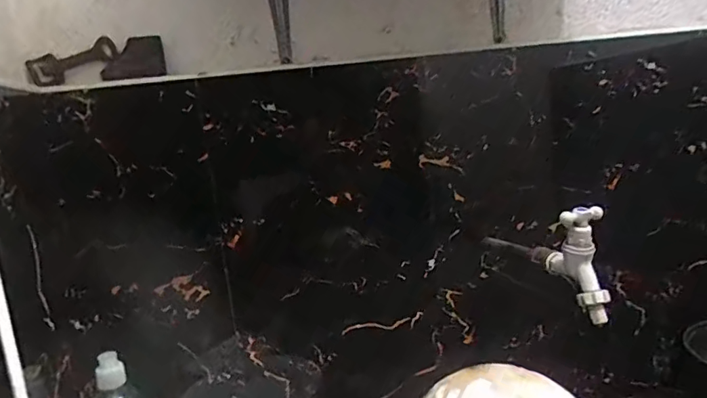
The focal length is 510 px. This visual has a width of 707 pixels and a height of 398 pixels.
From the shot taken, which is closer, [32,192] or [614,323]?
[32,192]

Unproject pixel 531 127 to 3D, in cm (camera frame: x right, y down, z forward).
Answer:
(27.8, -11.1, 79.1)

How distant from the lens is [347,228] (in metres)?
0.750

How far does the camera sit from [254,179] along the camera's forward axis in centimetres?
71.4

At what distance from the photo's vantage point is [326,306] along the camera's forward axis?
760 mm

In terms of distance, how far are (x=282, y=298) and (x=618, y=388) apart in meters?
0.579

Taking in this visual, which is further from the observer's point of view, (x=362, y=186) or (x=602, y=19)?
(x=602, y=19)

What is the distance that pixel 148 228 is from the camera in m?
0.694

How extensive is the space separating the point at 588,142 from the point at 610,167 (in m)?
0.057

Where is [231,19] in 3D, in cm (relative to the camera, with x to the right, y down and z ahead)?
(-16.6, -24.5, 69.2)

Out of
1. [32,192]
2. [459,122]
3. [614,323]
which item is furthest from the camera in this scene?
[614,323]

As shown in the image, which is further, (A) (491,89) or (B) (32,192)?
(A) (491,89)

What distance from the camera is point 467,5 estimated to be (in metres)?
0.768

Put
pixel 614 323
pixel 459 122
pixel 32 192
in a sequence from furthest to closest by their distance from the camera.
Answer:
pixel 614 323 > pixel 459 122 > pixel 32 192

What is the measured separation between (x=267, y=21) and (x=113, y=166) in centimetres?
28.7

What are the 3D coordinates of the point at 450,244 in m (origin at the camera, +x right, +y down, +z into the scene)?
(0.149, 0.069, 0.780)

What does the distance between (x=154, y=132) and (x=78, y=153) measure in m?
0.098

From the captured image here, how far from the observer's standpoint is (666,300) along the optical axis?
2.832ft

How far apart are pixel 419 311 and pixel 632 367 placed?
38.5 centimetres

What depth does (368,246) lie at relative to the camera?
2.495 feet

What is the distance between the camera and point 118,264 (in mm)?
695

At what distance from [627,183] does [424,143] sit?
35.0cm

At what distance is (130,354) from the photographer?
0.711 m
